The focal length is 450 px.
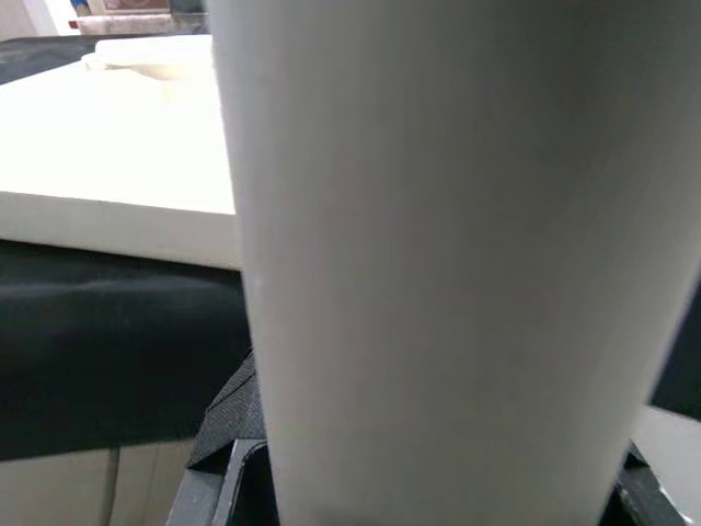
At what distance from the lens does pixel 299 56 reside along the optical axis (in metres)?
0.04

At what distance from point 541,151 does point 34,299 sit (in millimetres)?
280

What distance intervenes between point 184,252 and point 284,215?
210 millimetres

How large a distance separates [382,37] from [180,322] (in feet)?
0.75

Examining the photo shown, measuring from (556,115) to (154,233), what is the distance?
0.782 feet

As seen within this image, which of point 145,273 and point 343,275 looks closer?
point 343,275

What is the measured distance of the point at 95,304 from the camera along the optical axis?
0.795ft

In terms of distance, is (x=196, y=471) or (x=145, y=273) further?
(x=145, y=273)

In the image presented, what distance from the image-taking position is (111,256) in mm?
267

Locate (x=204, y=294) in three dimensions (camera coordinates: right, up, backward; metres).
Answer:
(-0.077, -0.017, -0.239)

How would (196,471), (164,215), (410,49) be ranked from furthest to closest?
(164,215) > (196,471) > (410,49)

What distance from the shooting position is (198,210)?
0.23 meters

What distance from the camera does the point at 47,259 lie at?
10.66 inches

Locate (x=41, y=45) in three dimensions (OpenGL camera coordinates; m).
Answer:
(-0.612, 0.434, -0.889)

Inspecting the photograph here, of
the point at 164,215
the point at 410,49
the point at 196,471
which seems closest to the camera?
the point at 410,49

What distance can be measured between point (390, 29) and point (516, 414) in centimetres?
4.4

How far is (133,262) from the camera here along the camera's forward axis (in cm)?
26.1

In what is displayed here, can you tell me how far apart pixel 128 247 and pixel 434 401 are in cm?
24.6

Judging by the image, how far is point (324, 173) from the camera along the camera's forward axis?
4.5cm

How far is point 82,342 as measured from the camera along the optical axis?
24.5cm

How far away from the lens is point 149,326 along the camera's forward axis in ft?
0.79

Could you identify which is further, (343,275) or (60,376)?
(60,376)

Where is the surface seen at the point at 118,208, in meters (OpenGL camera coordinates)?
(-0.126, 0.030, -0.244)
